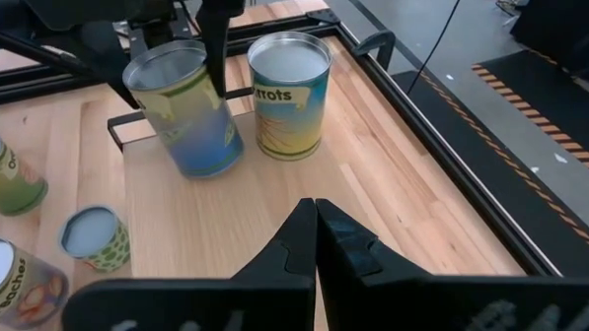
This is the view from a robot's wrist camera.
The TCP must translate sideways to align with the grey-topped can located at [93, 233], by 23.4 centimeters to the left.
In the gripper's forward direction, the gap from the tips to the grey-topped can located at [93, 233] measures 21.3 centimeters.
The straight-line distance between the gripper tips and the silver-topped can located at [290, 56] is 17.9 centimeters.
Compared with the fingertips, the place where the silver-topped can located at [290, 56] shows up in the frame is higher.
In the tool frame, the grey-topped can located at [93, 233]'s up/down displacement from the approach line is 15.6 centimeters down.
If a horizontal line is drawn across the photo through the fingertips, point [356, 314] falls below it.
